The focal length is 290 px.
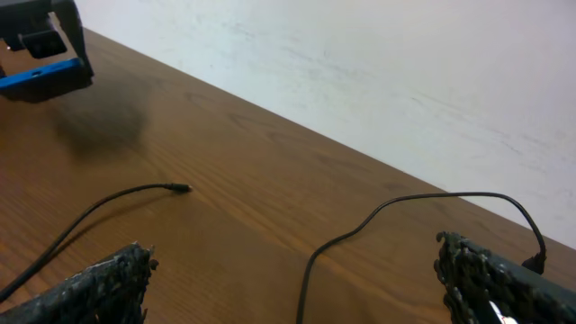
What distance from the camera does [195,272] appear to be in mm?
276

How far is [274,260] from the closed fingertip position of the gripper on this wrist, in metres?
0.232

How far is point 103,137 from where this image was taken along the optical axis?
0.412m

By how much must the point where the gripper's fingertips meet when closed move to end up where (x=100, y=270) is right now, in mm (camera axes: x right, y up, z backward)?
(-47, 7, 22)

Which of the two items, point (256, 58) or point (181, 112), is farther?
point (256, 58)

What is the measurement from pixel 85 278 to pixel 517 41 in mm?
582

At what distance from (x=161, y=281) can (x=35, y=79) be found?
21.3 centimetres

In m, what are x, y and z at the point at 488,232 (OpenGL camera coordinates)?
(0.341, -0.121, -0.486)

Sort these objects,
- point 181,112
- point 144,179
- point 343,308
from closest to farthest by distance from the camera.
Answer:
point 343,308, point 144,179, point 181,112

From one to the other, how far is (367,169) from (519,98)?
0.264 m

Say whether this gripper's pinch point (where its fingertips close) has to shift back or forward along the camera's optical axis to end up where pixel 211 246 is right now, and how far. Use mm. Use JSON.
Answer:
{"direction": "forward", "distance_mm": 211}

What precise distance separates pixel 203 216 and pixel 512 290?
312 mm

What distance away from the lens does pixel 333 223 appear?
0.394 meters

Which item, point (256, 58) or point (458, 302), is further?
point (256, 58)

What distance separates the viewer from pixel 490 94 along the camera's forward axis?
476mm

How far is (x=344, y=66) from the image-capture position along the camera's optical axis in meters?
0.558

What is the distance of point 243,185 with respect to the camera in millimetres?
407

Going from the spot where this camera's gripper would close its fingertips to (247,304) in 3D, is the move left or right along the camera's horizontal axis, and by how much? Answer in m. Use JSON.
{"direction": "left", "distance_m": 0.034}

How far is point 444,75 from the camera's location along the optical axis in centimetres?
49.3

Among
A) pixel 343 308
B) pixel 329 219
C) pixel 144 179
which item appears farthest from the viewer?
pixel 329 219

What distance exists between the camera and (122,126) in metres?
0.447

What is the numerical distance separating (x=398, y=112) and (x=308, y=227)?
30.7cm

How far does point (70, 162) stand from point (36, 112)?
137 mm

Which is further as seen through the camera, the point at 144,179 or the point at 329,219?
the point at 329,219

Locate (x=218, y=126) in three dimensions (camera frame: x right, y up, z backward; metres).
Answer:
(-0.122, 0.062, -0.533)

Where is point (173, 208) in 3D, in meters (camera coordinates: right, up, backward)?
(-0.130, -0.055, -0.337)

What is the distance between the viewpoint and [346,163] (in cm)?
55.4
